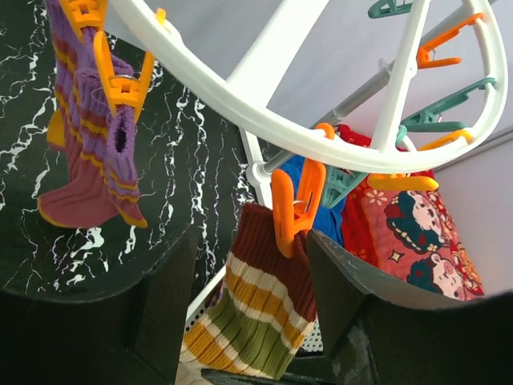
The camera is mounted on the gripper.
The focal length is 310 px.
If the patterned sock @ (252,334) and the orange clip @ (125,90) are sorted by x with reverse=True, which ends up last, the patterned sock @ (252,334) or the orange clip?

The orange clip.

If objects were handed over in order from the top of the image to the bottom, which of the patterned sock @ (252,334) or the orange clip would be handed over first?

The orange clip.

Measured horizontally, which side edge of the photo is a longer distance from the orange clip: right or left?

Right.

